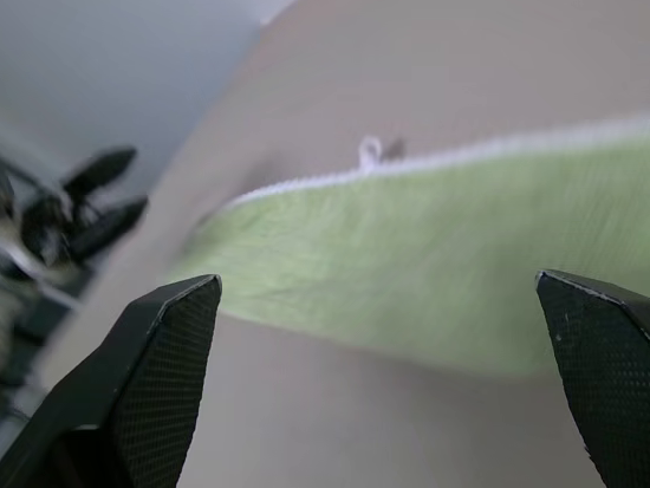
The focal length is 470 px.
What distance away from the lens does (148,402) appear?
6.5cm

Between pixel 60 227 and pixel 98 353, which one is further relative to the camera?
pixel 60 227

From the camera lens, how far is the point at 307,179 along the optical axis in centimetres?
37.2

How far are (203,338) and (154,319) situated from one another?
0.021m

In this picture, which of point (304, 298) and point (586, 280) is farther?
point (304, 298)

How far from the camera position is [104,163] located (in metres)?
0.422

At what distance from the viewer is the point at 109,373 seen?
6.1 cm

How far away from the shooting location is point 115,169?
43.9cm

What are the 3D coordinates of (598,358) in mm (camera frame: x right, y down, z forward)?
(46, 19, 77)

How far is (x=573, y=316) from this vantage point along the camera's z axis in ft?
0.281

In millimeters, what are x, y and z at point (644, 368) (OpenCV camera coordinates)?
(46, 18, 66)

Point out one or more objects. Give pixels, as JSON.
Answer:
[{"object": "towel", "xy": [466, 253]}]

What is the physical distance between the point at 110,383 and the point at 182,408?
21 millimetres

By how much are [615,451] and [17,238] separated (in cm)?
41.9

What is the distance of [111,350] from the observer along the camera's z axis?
0.066 metres

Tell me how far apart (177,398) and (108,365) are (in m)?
0.016

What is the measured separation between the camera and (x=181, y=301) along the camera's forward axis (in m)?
0.079
